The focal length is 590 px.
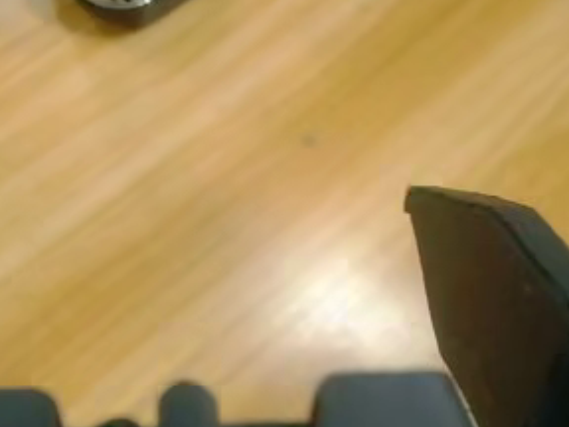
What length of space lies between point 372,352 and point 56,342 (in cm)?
16.9

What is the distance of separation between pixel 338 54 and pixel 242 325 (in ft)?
0.600

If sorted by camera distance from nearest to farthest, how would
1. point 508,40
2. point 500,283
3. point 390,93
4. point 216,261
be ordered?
point 500,283 → point 216,261 → point 390,93 → point 508,40

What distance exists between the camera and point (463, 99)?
0.398m

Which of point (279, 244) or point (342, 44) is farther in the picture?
point (342, 44)

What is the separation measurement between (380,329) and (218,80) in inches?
6.81

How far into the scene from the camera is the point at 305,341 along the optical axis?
319mm

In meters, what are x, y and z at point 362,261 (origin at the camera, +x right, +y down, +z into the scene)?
(0.043, 0.028, 0.344)

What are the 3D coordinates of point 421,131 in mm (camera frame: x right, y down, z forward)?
(81, -49, 383)

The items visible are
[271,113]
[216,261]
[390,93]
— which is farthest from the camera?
[390,93]

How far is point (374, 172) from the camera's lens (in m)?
0.365

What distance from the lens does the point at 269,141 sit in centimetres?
35.5

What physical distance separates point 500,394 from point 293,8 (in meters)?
0.337

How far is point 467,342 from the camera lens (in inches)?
4.16

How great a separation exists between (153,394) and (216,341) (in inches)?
1.72

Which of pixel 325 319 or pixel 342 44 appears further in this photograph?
pixel 342 44

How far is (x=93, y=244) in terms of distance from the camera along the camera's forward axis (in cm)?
30.6

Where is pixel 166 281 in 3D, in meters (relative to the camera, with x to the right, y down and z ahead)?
(-0.063, 0.037, 0.310)

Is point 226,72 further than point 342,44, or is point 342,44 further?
point 342,44

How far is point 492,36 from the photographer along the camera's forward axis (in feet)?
1.381

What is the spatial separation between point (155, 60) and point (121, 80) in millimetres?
25

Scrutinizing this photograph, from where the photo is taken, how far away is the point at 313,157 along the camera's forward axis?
0.359 meters

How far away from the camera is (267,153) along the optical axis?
352mm
